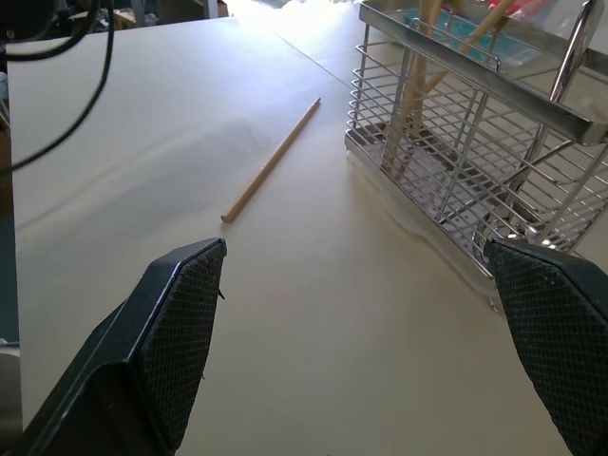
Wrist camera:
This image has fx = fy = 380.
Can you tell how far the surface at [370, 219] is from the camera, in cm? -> Roughly 31.6 cm from the viewpoint.
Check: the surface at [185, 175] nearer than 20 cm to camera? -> Nope.
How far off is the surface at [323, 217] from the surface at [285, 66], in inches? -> Around 12.9 in.
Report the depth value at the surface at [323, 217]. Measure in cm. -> Looks like 31.7 cm.
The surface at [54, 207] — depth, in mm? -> Maybe 318 mm.
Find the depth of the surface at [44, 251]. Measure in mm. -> The camera is 284 mm from the surface at [44, 251].
